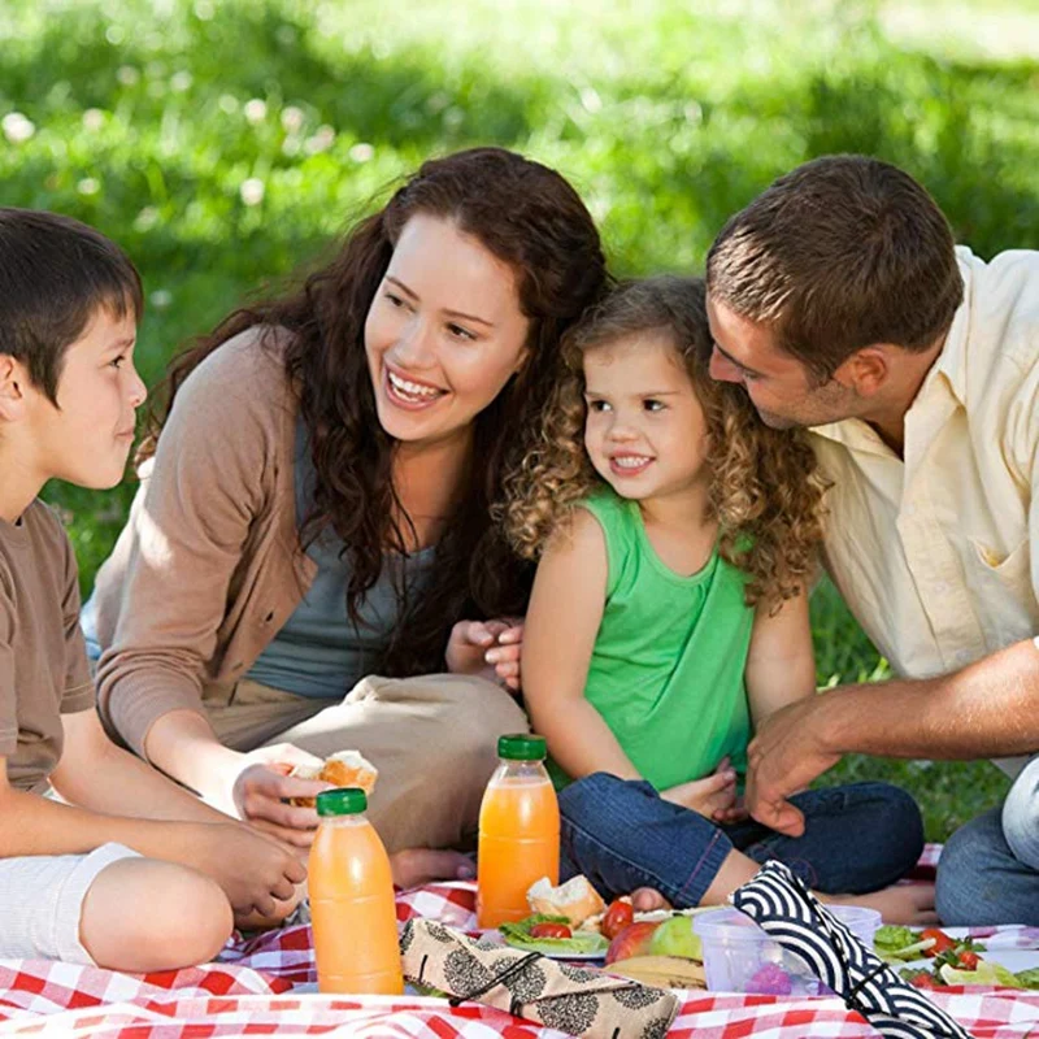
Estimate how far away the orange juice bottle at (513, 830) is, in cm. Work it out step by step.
Endpoints: (520, 734), (518, 922)
True span ≈ 28.7 cm
Span in the image = sqrt((520 - 518)^2 + (922 - 734)^2) = 188 px
Focal length ≈ 3870 px
Distance from the camera = focal length * true span / span in the image = 3870 * 28.7 / 188 = 590.8 cm
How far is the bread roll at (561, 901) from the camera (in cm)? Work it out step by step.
Endpoints: (528, 901), (604, 901)
True span ≈ 11.5 cm
Span in the image = 604 - 528 = 76 px
Distance from the camera = focal length * true span / span in the image = 3870 * 11.5 / 76 = 585.6 cm
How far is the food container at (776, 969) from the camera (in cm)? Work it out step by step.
Endpoints: (693, 929), (880, 926)
True span ≈ 25.2 cm
Span in the image = sqrt((880 - 693)^2 + (929 - 926)^2) = 187 px
Distance from the camera = focal length * true span / span in the image = 3870 * 25.2 / 187 = 521.5 cm
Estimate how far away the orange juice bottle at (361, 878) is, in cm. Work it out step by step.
Endpoints: (340, 788), (362, 994)
True span ≈ 27.1 cm
Span in the image = sqrt((362 - 340)^2 + (994 - 788)^2) = 207 px
Distance from the camera = focal length * true span / span in the image = 3870 * 27.1 / 207 = 506.7 cm
